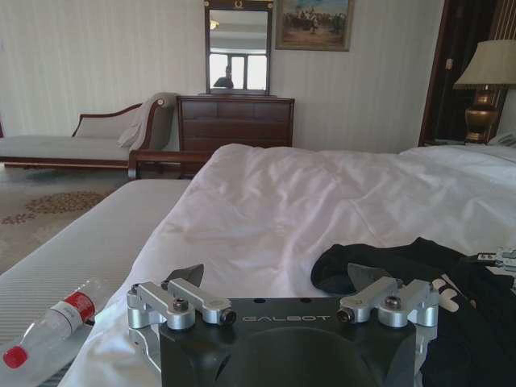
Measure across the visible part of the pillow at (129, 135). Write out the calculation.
Physical size ~ 25.3 cm
Edge pixels: (120, 147), (137, 126)
Size in pixels = sqrt((137 - 120)**2 + (147 - 126)**2) = 27 px
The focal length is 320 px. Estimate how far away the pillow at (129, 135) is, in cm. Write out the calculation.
Depth = focal length * physical size / size in pixels = 320 * 25.3 / 27 = 299.9 cm
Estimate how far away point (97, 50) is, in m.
3.353
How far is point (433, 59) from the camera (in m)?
3.455
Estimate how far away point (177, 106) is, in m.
3.113
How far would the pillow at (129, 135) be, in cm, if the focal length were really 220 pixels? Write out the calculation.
Depth = focal length * physical size / size in pixels = 220 * 25.3 / 27 = 206.1 cm
